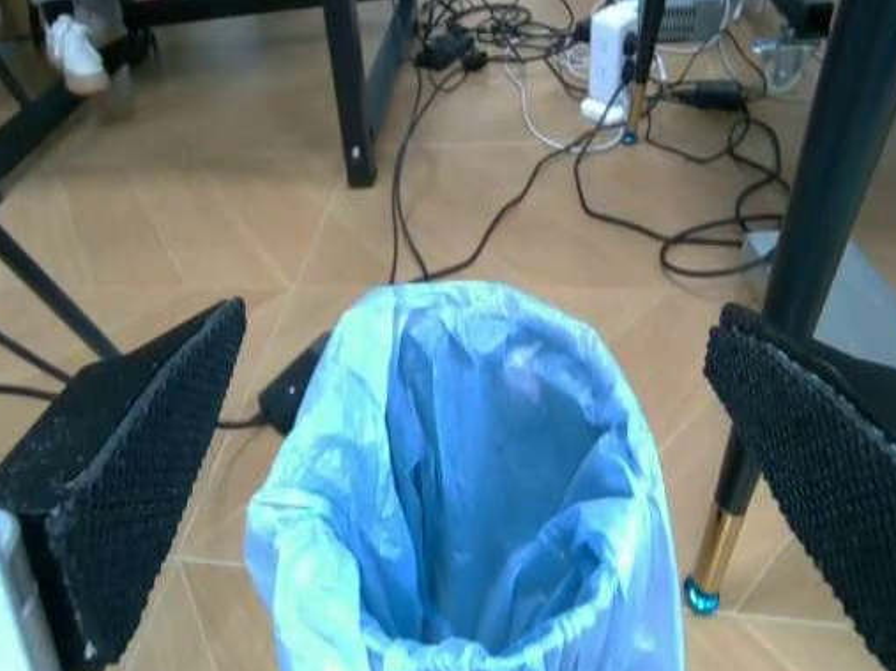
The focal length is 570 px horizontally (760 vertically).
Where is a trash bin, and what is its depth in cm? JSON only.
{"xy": [458, 516], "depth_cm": 47.4}
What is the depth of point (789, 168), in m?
1.003
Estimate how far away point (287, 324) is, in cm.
87.7
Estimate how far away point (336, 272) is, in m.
0.949
